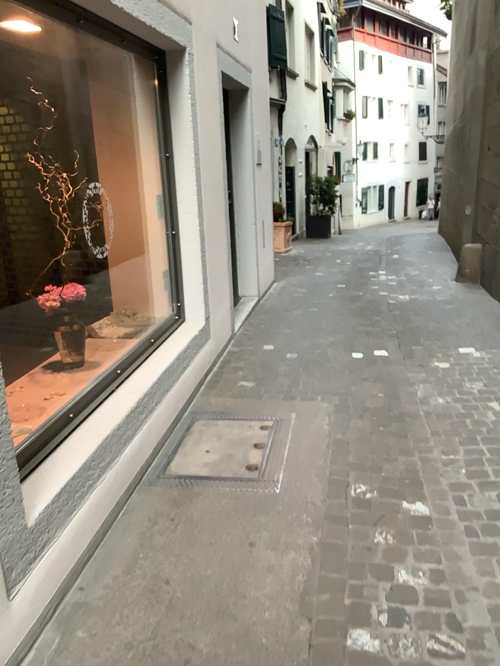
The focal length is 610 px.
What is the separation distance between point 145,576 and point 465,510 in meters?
1.33

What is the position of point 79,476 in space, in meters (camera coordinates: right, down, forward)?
(-0.63, 0.53, 2.27)

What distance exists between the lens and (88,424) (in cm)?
254

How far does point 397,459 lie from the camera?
3.00 meters

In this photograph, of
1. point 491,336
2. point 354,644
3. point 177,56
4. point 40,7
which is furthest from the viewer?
point 491,336

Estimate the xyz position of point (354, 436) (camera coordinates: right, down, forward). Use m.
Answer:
(0.56, 0.55, 3.26)

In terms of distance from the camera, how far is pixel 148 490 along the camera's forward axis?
2.78 meters

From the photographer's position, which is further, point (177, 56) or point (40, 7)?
point (177, 56)

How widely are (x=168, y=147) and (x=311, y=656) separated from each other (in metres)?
2.98

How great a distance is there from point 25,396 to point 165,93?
2086 mm

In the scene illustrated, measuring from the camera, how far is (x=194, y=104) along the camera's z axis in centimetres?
382

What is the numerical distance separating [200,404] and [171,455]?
0.69 meters

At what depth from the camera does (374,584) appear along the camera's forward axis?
2.13m

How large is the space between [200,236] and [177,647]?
2.67 m

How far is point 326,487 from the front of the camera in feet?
9.03

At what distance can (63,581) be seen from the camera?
213 centimetres

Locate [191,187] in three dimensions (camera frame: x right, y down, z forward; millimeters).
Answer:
(-372, -926, 3905)

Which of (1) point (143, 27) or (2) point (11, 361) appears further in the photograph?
(2) point (11, 361)

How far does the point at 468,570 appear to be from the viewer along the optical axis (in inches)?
86.2

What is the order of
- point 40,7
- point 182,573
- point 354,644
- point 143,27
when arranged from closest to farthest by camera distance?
point 354,644 → point 182,573 → point 40,7 → point 143,27

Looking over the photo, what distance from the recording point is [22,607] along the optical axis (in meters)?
1.85

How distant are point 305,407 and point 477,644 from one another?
190cm

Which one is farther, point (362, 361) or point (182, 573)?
point (362, 361)
